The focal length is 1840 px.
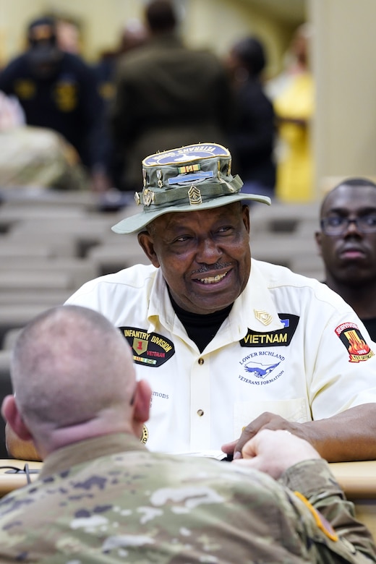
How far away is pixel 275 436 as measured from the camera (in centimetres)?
355

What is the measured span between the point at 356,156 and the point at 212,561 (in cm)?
1024

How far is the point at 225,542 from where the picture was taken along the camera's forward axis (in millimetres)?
2828

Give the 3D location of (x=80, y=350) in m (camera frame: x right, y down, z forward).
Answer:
(-0.18, 0.11, 3.10)

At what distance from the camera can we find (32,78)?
516 inches

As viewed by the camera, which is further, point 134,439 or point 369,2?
point 369,2

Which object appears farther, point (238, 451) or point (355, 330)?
point (355, 330)

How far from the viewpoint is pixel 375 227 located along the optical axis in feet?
22.1

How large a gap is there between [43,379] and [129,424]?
6.7 inches

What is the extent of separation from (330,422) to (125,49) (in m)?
9.38

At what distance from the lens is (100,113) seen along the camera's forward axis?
13.4 meters

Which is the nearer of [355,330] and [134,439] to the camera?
[134,439]

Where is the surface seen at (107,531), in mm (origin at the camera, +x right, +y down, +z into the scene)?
(-124, 384, 2840)

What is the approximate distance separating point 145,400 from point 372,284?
3.59 meters

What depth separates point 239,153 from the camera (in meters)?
12.8

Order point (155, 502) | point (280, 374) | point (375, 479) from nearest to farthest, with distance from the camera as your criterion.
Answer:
point (155, 502)
point (375, 479)
point (280, 374)

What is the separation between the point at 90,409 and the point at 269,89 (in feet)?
49.2

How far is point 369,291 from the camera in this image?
665 cm

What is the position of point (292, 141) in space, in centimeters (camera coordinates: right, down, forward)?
(80, -107, 1407)

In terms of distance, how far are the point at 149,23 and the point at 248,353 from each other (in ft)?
20.9

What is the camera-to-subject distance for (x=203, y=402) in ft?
15.6

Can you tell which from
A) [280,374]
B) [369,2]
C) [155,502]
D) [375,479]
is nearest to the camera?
[155,502]

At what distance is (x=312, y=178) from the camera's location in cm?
1365
